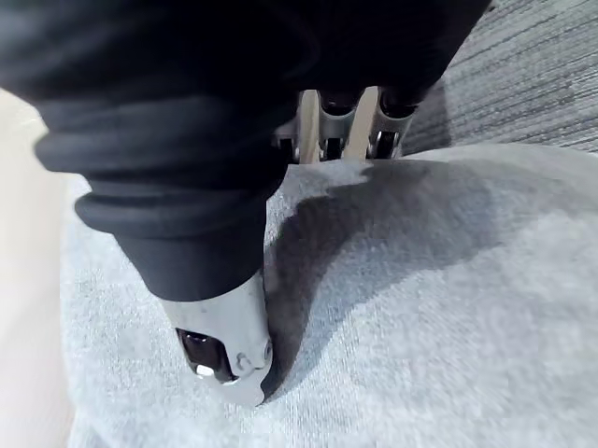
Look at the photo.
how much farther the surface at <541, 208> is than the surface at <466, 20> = 4 centimetres
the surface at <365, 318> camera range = 9 centimetres
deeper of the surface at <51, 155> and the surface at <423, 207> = the surface at <423, 207>
